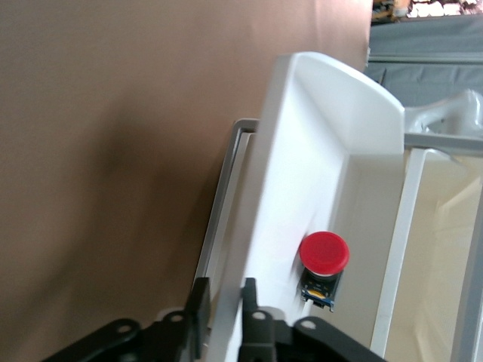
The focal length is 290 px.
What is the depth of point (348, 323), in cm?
29.6
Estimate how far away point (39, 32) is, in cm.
17.3
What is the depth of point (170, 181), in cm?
30.4
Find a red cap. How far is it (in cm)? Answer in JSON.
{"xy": [324, 250], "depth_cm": 23.3}
